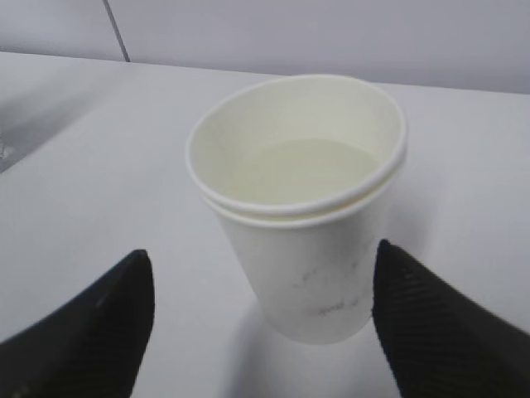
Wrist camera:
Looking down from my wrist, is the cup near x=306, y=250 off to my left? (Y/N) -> N
